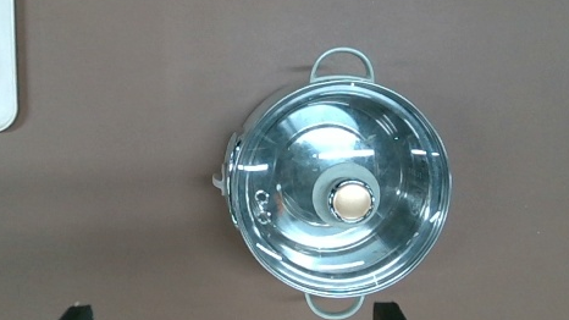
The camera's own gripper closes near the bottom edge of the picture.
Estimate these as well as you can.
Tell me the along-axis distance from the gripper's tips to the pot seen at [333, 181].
31.4 cm

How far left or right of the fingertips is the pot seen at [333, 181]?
8.3 cm to the right

